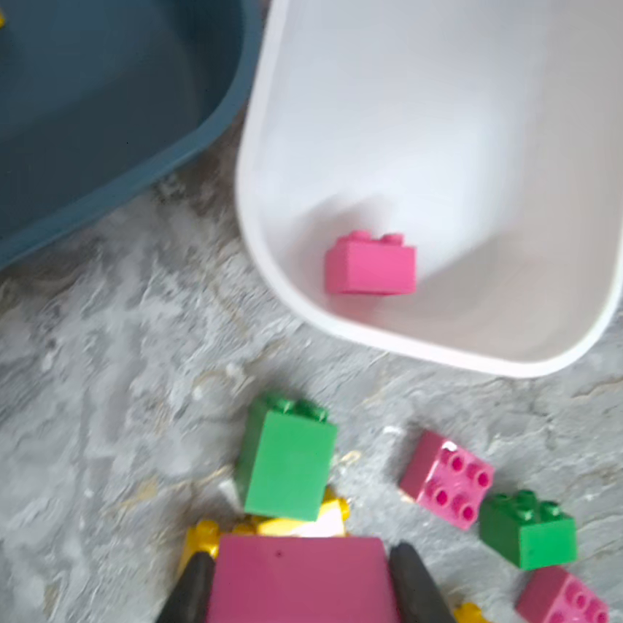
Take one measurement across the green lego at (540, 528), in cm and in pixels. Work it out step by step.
True size ≈ 4.4 cm
Edges: (480, 536), (574, 524)
Size in pixels = √((574 - 480)² + (536 - 524)²) = 95 px
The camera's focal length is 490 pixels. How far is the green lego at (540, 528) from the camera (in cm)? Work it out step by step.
Depth = focal length × true size / size in pixels = 490 × 4.4 / 95 = 22.7 cm
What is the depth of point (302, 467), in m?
0.20
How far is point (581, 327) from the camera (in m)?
0.20
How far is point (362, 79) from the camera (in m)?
0.24
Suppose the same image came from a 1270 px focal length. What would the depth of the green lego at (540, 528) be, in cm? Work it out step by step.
Depth = focal length × true size / size in pixels = 1270 × 4.4 / 95 = 58.8 cm
